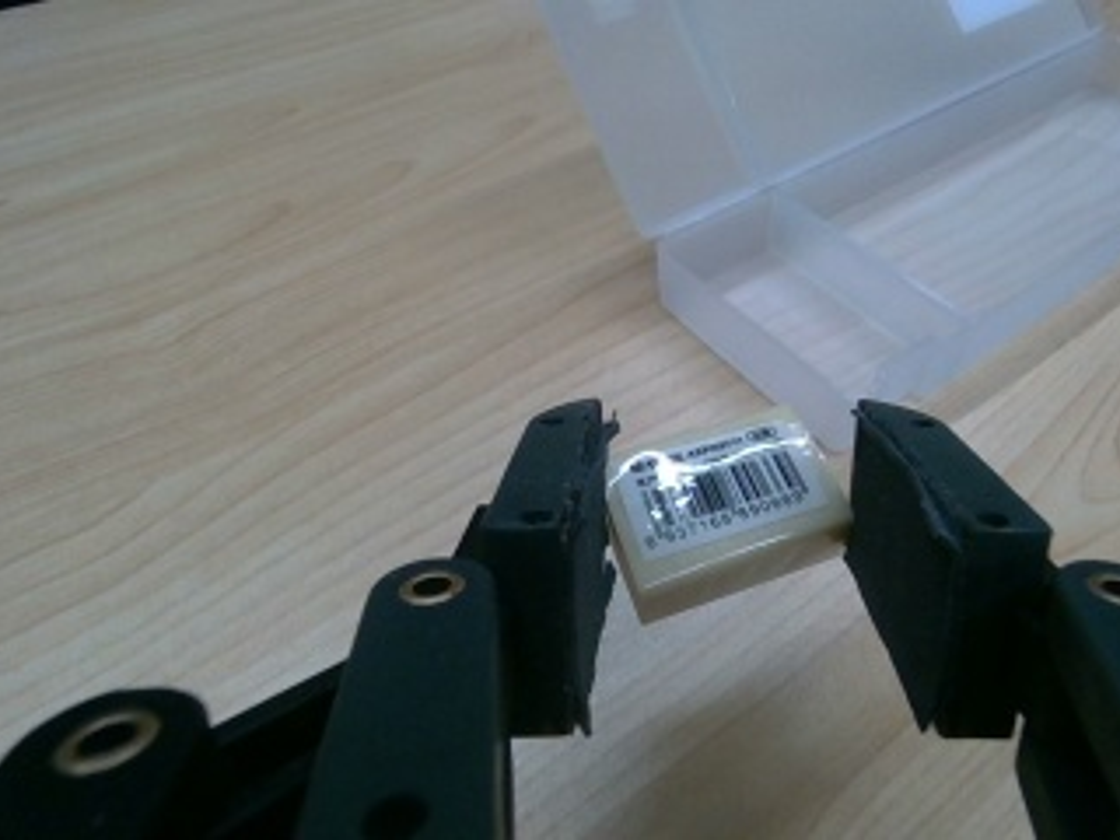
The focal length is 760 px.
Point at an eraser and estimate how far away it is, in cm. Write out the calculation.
Pixel: (729, 509)
Opposite edges: (612, 547), (827, 471)
Size in the image = sqrt((827 - 612)**2 + (547 - 471)**2) = 228 px
Actual size ~ 2.9 cm
Distance = focal length * actual size / size in the image = 760 * 2.9 / 228 = 9.7 cm
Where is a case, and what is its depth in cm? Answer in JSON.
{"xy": [894, 162], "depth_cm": 24.4}
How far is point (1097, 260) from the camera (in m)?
0.211
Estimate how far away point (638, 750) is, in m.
0.135
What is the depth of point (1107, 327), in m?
0.204
